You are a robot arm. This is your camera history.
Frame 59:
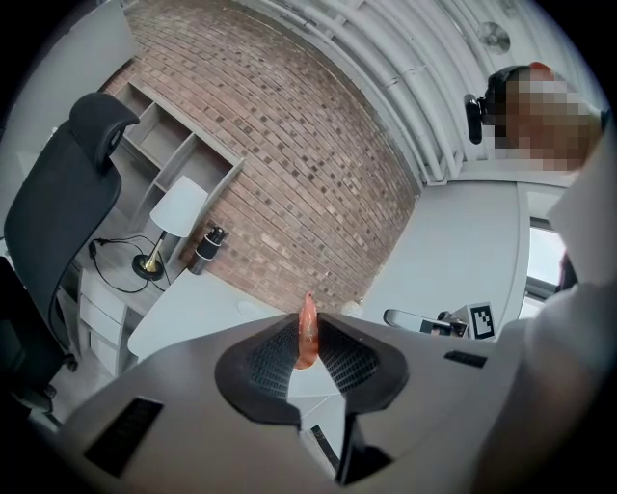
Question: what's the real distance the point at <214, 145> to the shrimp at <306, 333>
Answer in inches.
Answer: approximately 30 inches

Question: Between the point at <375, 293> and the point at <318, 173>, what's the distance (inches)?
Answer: approximately 45 inches

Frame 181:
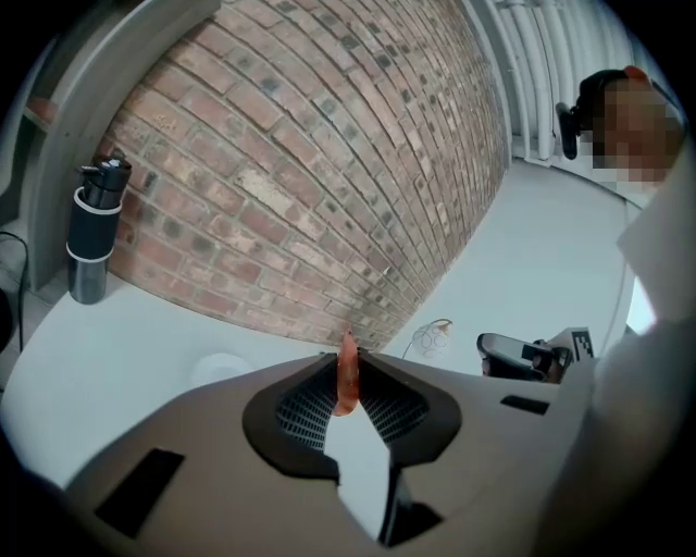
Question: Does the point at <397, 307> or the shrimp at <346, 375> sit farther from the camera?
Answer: the point at <397, 307>

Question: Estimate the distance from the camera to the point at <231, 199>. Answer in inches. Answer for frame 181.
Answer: approximately 11 inches

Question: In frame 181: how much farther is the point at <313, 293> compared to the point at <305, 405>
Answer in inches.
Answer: approximately 17 inches

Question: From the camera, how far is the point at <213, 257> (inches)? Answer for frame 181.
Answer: approximately 12 inches

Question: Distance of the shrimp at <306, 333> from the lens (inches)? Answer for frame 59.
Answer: approximately 4 inches

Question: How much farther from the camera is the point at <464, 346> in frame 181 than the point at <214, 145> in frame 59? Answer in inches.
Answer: 11 inches

